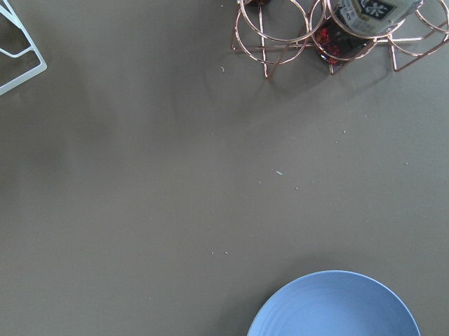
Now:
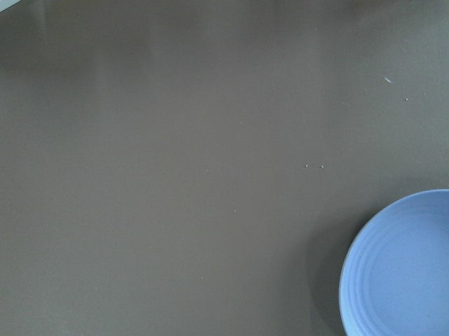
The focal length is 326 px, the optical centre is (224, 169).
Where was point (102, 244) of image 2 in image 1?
out of view
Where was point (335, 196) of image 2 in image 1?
[240, 278]
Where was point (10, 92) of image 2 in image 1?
out of view
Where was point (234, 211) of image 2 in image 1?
[149, 298]
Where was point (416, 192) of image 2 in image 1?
[312, 270]
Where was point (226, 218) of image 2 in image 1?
[142, 305]
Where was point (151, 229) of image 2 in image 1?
[74, 320]
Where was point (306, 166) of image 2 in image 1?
[212, 253]
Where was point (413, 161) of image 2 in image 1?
[307, 242]
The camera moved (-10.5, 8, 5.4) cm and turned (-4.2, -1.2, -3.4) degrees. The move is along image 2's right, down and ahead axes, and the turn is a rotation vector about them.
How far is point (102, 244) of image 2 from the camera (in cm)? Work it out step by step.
Match in image 1: out of view, so can't triangulate
Estimated depth ≈ 36.3 cm
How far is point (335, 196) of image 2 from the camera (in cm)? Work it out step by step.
Match in image 1: (240, 278)
Lens distortion: small
Without the rotation = (240, 278) rotated by (4.2, 1.2, 3.4) degrees = (241, 253)
Parallax in x = 241 - 335 = -94 px
Pixels from centre = 241 - 224 = 17 px
Depth = (focal length · move right - pixels from centre · move ahead) / parallax = (326 · (-10.5) - 17 · 5.4) / (-94) = (-3423 - 91.8) / (-94) = -3514.8 / (-94) = 37.4 cm
